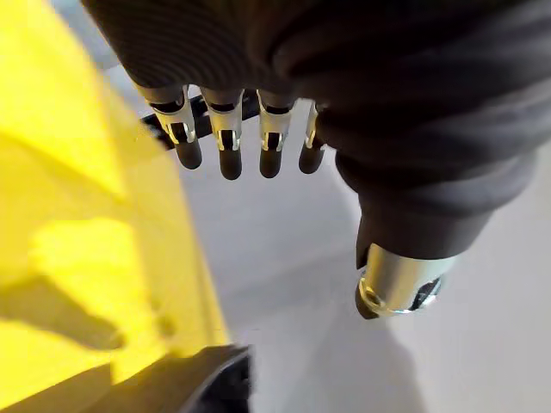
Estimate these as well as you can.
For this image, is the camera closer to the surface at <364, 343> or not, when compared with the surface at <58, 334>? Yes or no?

No.

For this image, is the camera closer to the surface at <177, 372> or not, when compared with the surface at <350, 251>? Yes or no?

Yes.

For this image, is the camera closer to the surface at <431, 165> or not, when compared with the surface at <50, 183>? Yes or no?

Yes.

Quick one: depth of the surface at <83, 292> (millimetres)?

106

